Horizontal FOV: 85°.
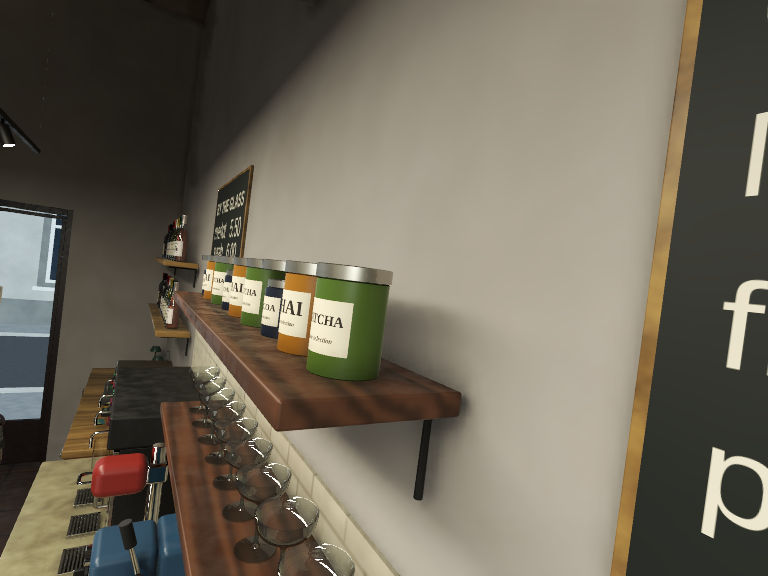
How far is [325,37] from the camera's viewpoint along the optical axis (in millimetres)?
1041

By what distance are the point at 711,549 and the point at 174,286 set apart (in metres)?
2.846

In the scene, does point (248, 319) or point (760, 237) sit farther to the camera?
point (248, 319)

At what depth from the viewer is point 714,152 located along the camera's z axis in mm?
293

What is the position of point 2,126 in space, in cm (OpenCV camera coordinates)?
(-194.1, -82.1, 212.3)

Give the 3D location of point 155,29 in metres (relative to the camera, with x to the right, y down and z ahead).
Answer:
(-2.128, -2.407, 3.886)

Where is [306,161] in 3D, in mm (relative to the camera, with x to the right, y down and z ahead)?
(-199, -325, 1073)

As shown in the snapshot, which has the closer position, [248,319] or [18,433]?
[248,319]

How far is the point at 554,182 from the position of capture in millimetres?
420

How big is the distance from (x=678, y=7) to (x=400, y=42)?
1.560 ft

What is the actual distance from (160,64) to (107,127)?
782 millimetres

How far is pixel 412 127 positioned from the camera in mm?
656

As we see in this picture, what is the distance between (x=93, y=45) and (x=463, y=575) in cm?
481.1

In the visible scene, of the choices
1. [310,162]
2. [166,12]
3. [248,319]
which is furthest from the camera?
[166,12]

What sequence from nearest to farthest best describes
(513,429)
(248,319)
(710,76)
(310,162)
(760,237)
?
(760,237)
(710,76)
(513,429)
(248,319)
(310,162)

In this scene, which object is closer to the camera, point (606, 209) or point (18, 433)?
point (606, 209)

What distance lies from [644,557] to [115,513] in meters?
1.644

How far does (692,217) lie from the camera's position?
0.987 ft

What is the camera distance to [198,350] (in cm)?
226.6

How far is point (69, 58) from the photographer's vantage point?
3584 millimetres

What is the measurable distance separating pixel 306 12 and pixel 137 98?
3.494 meters

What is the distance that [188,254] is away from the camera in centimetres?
322.5

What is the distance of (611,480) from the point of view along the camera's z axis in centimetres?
34.4
